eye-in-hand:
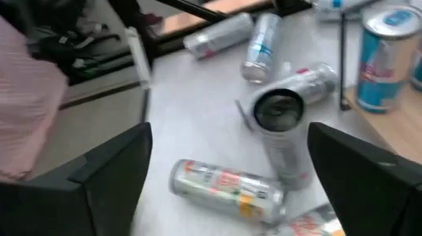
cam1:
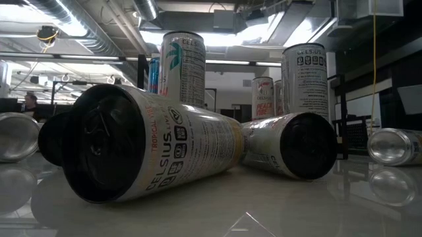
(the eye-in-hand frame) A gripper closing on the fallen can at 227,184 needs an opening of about 0.056 m.
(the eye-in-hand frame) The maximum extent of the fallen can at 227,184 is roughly 0.161 m.
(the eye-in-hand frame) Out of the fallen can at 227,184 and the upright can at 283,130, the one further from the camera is the fallen can.
